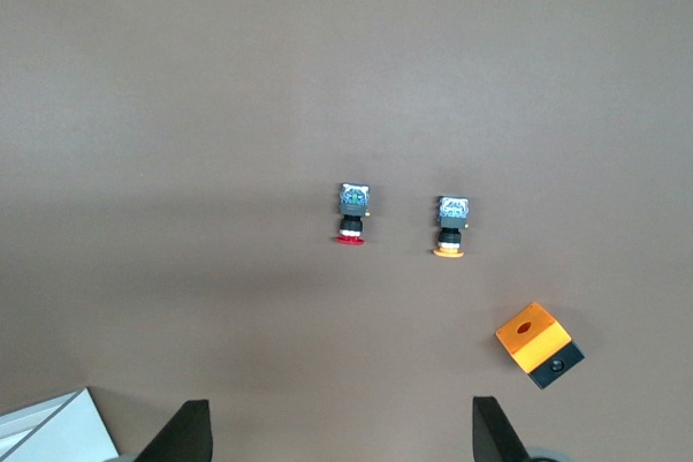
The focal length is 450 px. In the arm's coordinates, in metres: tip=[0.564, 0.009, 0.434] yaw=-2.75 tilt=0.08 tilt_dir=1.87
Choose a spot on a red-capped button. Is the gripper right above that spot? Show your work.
Red-capped button: at (353, 214)
Where the gripper would land: (361, 228)
Offset right in the picture ≈ -0.009 m
Offset up in the picture ≈ 0.019 m
Picture right, in the arm's axes = (cos(yaw), sin(yaw)) = (cos(-2.75), sin(-2.75)) = (-0.924, -0.382)
Picture up, in the arm's axes = (-sin(yaw), cos(yaw)) = (0.382, -0.924)
Move = offset right · picture right + offset up · picture up = -0.009 · (-0.924, -0.382) + 0.019 · (0.382, -0.924) = (0.016, -0.014) m
New position = tip + move = (0.564, 0.009) + (0.016, -0.014) = (0.580, -0.005) m
Distance to move = √(0.016² + (-0.014)²) = 0.021 m
Lined up (within 0.02 m)? 0.021 ≥ 0.02, so no
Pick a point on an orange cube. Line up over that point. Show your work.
Orange cube: at (538, 343)
Where the gripper would land: (361, 228)
Offset right in the picture ≈ 0.218 m
Offset up in the picture ≈ -0.141 m
Picture right, in the arm's axes = (cos(yaw), sin(yaw)) = (cos(-2.75), sin(-2.75)) = (-0.924, -0.382)
Picture up, in the arm's axes = (-sin(yaw), cos(yaw)) = (0.382, -0.924)
Move = offset right · picture right + offset up · picture up = 0.218 · (-0.924, -0.382) + (-0.141) · (0.382, -0.924) = (-0.255, 0.047) m
New position = tip + move = (0.564, 0.009) + (-0.255, 0.047) = (0.309, 0.056) m
Distance to move = √((-0.255)² + 0.047²) = 0.259 m
Lined up already (within 0.02 m)? 0.259 ≥ 0.02, so no
